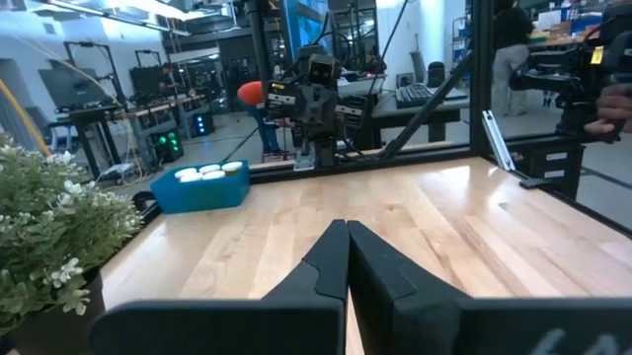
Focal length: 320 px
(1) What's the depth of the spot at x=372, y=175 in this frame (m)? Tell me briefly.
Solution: Estimated at 0.72m.
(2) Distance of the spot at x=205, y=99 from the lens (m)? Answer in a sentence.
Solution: That's 4.38m.
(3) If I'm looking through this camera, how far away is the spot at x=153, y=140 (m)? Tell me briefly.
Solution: Roughly 3.98m from the viewpoint.
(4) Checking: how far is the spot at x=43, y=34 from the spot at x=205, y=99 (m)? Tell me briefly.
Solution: Around 1.89m, point to point.
